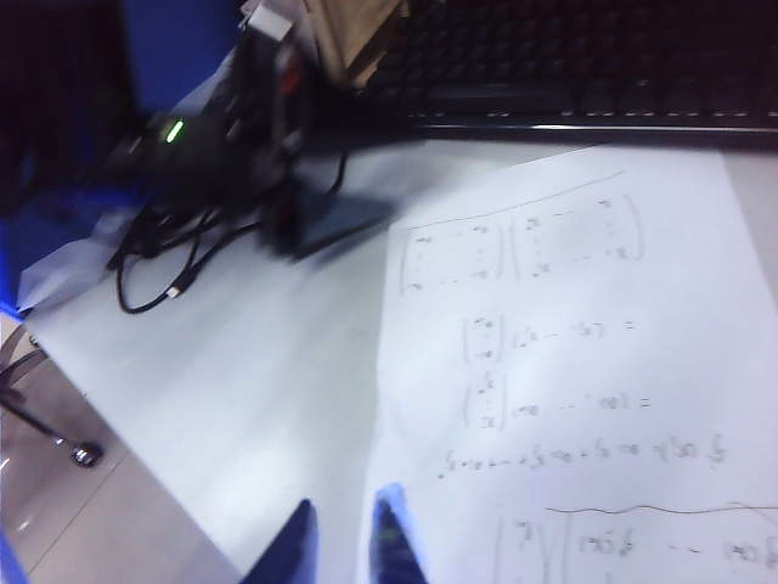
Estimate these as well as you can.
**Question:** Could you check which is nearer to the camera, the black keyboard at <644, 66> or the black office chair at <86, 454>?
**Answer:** The black keyboard is in front.

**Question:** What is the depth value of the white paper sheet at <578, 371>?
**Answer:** Roughly 28.9 centimeters.

